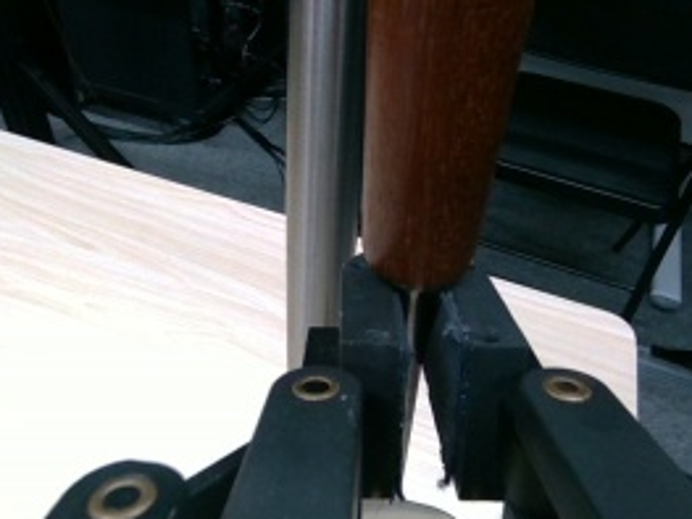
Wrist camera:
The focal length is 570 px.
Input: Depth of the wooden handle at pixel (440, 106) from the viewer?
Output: 0.072 m
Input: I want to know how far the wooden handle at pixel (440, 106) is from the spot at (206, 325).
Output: 0.406 m
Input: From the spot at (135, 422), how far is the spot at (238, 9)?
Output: 1.719 m
